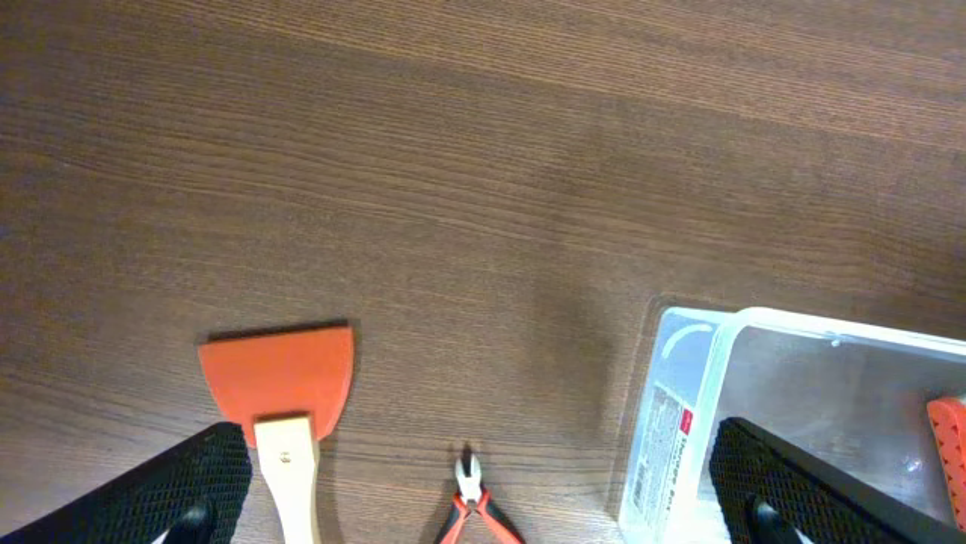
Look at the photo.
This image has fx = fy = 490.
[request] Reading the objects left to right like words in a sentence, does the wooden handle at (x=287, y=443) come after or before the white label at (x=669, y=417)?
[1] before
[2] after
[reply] [1] before
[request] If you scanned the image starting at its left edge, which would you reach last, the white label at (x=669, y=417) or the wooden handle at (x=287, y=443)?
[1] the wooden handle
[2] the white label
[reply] [2] the white label
